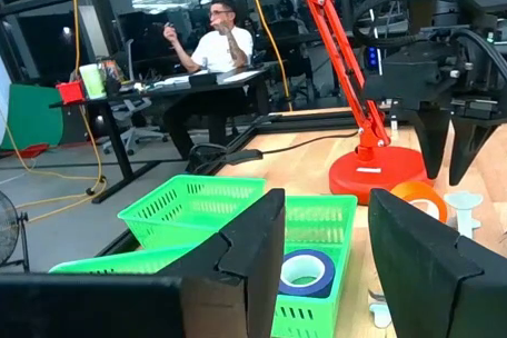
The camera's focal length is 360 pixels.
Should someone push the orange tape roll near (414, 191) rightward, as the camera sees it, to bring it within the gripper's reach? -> no
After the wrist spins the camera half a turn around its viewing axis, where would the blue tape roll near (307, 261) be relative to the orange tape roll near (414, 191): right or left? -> right
